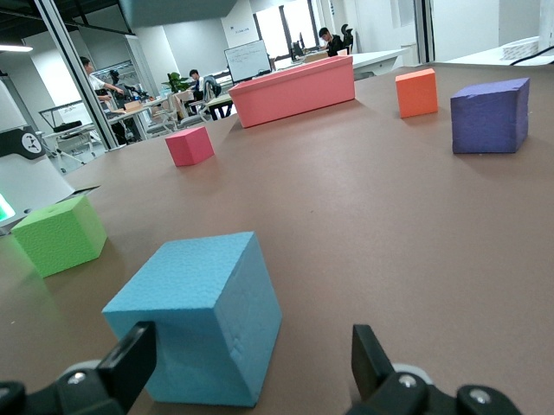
depth to the blue block at (489, 111) (metres) = 0.328
the blue block at (489, 111) horizontal side vs hand = right
Up/down to aim the fingers at the blue block at (489, 111) (camera frame) = up
